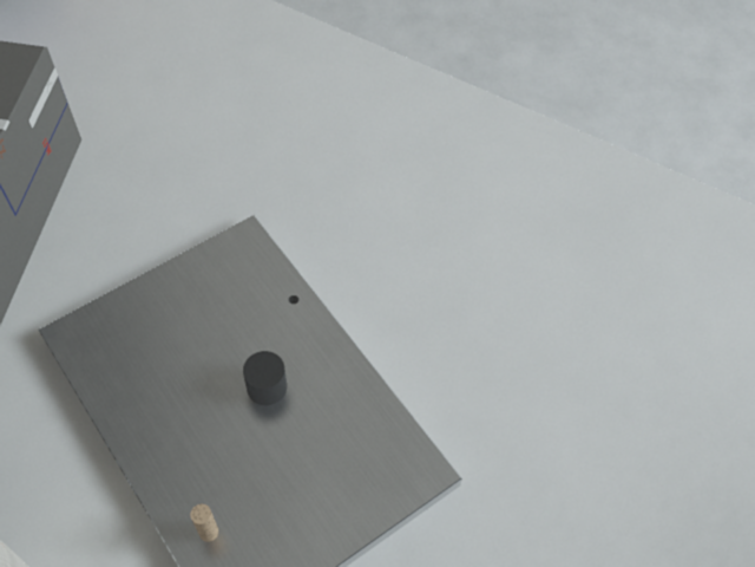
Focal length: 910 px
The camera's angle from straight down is 32 deg.
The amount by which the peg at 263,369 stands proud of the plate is 2 cm.
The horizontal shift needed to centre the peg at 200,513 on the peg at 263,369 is 7 cm.
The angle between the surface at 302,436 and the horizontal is 0 deg.
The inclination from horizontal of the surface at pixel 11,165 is 90 deg.
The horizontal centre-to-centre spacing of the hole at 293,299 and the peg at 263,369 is 5 cm.
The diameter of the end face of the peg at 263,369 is 2 cm.
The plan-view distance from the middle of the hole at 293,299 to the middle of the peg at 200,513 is 12 cm.
